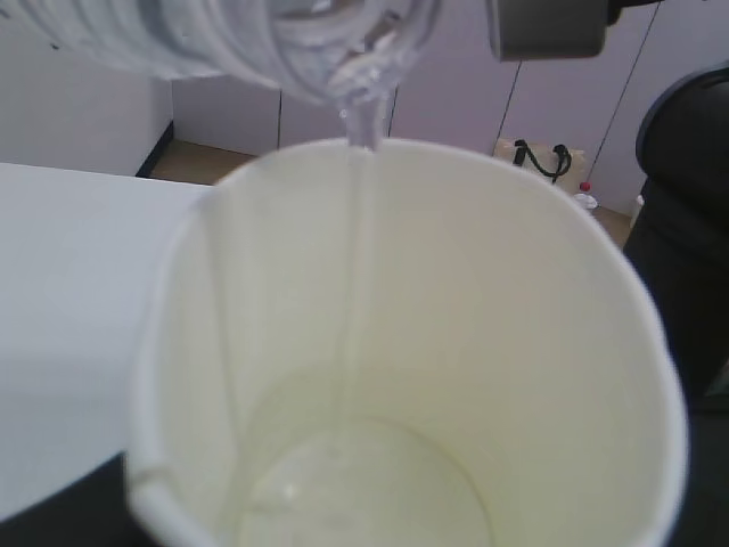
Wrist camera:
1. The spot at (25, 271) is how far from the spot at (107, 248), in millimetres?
around 52 millimetres
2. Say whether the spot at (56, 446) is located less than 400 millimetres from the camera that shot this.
yep
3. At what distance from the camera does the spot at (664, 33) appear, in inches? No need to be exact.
around 75 inches
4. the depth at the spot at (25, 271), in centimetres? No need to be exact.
around 36 centimetres
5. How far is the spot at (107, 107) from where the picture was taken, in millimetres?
around 1452 millimetres
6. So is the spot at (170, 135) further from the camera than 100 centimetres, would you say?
yep
